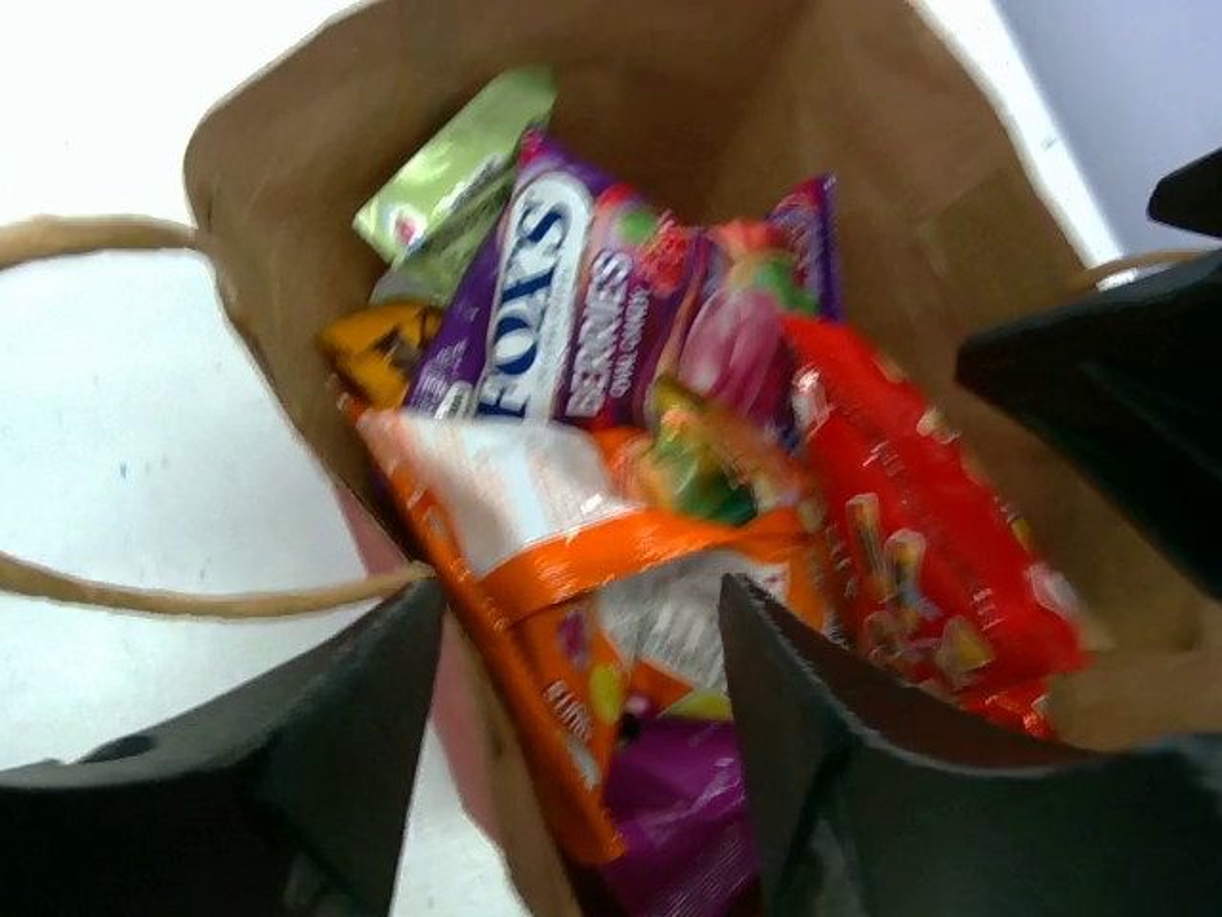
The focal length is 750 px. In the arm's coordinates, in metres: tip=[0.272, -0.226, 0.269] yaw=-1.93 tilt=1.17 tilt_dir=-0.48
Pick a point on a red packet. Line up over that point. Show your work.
Red packet: at (927, 554)
Spot straight below the gripper: (557, 602)
Offset right in the image: about 0.092 m
Offset up in the image: about 0.014 m
Image right, in the arm's axes = (cos(yaw), sin(yaw)) = (cos(-1.93), sin(-1.93)) = (-0.352, -0.936)
Image up, in the arm's axes = (-sin(yaw), cos(yaw)) = (0.936, -0.352)
Move = offset right * image right + offset up * image up = 0.092 * (-0.352, -0.936) + 0.014 * (0.936, -0.352) = (-0.019, -0.091) m
Goal = tip + move = (0.272, -0.226) + (-0.019, -0.091) = (0.253, -0.317) m
Distance to move = sqrt((-0.019)^2 + (-0.091)^2) = 0.093 m
Lined up before moving (within 0.02 m)? 0.093 >= 0.02, so no
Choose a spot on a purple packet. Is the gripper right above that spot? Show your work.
Purple packet: at (554, 287)
Spot straight below the gripper: (557, 602)
Offset right in the image: about 0.002 m
Offset up in the image: about 0.100 m
Image right, in the arm's axes = (cos(yaw), sin(yaw)) = (cos(-1.93), sin(-1.93)) = (-0.352, -0.936)
Image up, in the arm's axes = (-sin(yaw), cos(yaw)) = (0.936, -0.352)
Move = offset right * image right + offset up * image up = 0.002 * (-0.352, -0.936) + 0.100 * (0.936, -0.352) = (0.093, -0.037) m
Goal = tip + move = (0.272, -0.226) + (0.093, -0.037) = (0.365, -0.263) m
Distance to move = sqrt(0.093^2 + (-0.037)^2) = 0.100 m
Lined up (within 0.02 m)? 0.100 >= 0.02, so no
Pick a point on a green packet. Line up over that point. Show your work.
Green packet: at (459, 163)
Spot straight below the gripper: (557, 602)
Offset right in the image: about -0.030 m
Offset up in the image: about 0.146 m
Image right, in the arm's axes = (cos(yaw), sin(yaw)) = (cos(-1.93), sin(-1.93)) = (-0.352, -0.936)
Image up, in the arm's axes = (-sin(yaw), cos(yaw)) = (0.936, -0.352)
Move = offset right * image right + offset up * image up = -0.030 * (-0.352, -0.936) + 0.146 * (0.936, -0.352) = (0.147, -0.023) m
Goal = tip + move = (0.272, -0.226) + (0.147, -0.023) = (0.419, -0.249) m
Distance to move = sqrt(0.147^2 + (-0.023)^2) = 0.149 m
Lined up before moving (within 0.02 m)? 0.149 >= 0.02, so no
